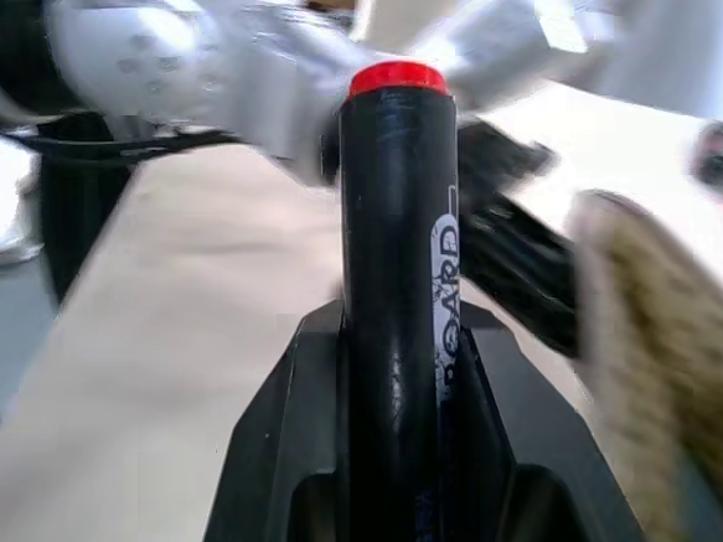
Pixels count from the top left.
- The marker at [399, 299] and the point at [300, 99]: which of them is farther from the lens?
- the point at [300, 99]
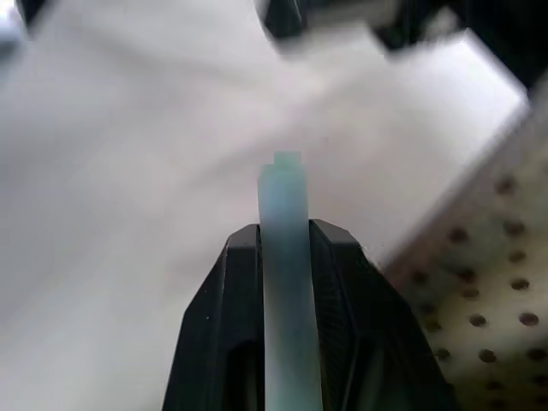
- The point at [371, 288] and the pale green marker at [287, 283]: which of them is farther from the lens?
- the pale green marker at [287, 283]
